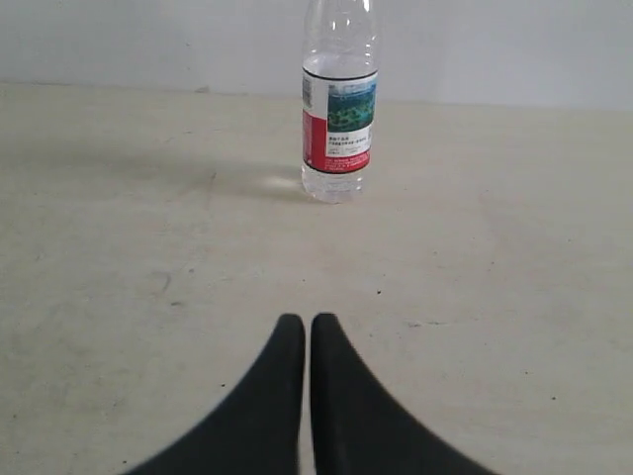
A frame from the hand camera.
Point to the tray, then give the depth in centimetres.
no tray in this image
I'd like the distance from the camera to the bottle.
41.4 centimeters
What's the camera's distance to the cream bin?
no cream bin in view
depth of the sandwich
no sandwich visible
